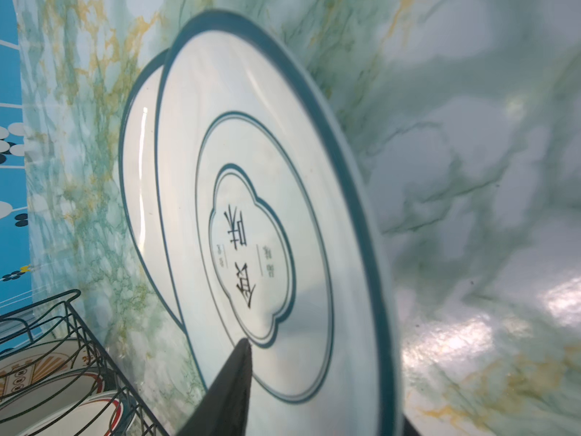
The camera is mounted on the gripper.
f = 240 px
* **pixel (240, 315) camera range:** 15.6 cm
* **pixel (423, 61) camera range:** 8.2 cm
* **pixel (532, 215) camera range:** 7.7 cm
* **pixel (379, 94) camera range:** 9.2 cm
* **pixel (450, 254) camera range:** 9.3 cm
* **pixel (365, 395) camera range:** 7.7 cm
